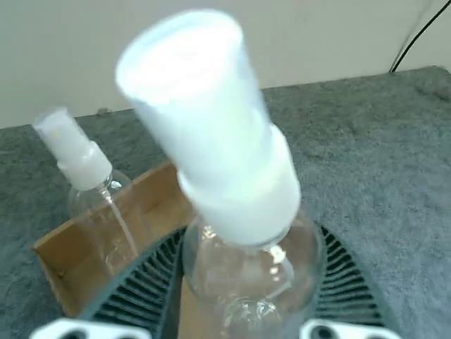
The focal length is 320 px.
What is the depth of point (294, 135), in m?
0.360
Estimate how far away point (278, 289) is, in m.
0.100
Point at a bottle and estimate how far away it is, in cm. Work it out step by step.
Location: (103, 206)
Opposite edges: (67, 201), (117, 170)
Apparent span = √((117 - 67)² + (201 - 170)²) = 59 px
Real span ≈ 3.4 cm
Depth = focal length · real span / apparent span = 320 · 3.4 / 59 = 18.4 cm
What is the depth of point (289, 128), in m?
0.368
